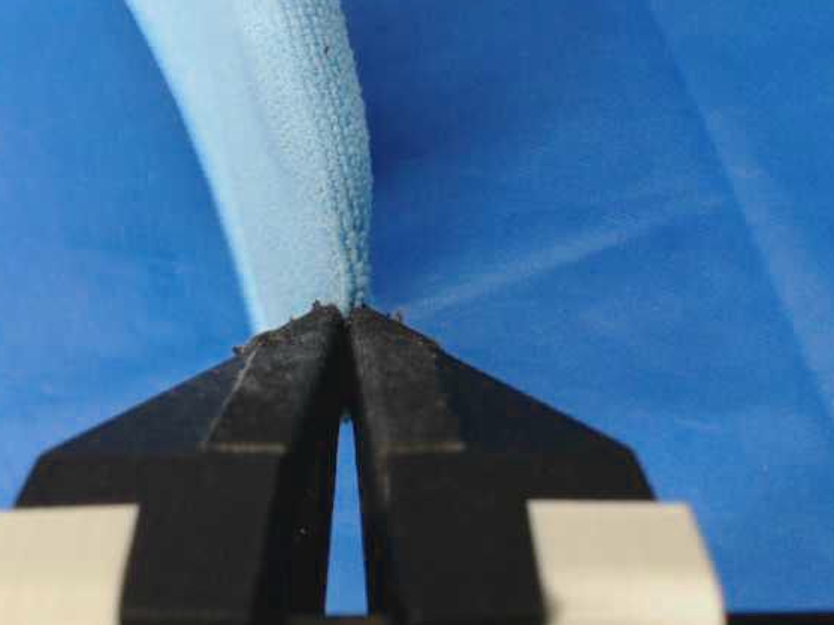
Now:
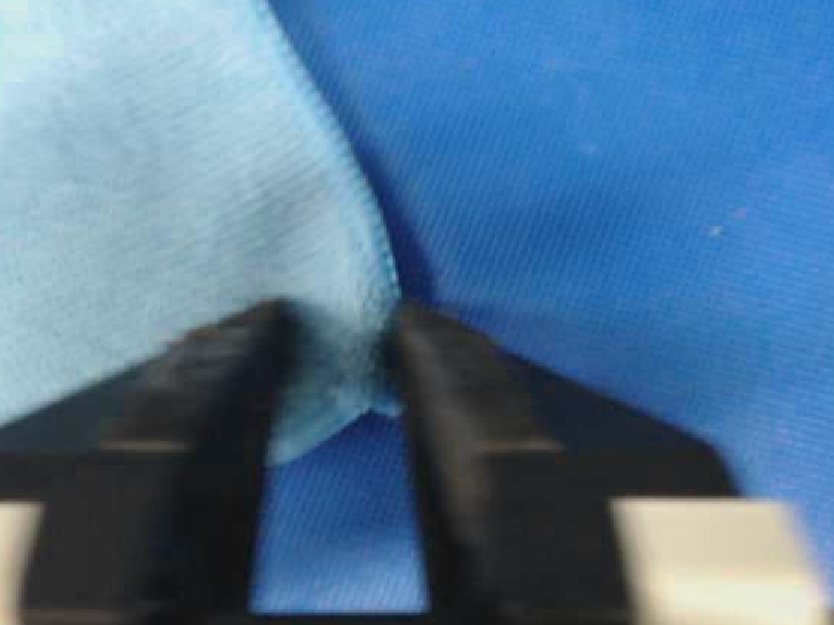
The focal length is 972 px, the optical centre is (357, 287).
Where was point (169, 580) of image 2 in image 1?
on the gripper
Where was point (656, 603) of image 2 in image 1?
on the gripper
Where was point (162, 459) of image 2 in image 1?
on the gripper
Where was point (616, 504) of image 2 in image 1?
on the gripper
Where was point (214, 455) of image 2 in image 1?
on the gripper
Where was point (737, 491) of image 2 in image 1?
on the gripper
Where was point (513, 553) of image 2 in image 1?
on the gripper
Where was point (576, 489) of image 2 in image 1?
on the gripper
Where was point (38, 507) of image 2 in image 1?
on the gripper
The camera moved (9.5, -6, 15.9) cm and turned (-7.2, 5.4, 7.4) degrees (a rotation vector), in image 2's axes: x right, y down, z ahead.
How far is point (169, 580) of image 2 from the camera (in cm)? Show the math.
In image 1: it moves with the camera, so can't triangulate
Depth ~ 8.1 cm
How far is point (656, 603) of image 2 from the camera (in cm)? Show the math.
In image 1: it moves with the camera, so can't triangulate
Depth ~ 7.8 cm
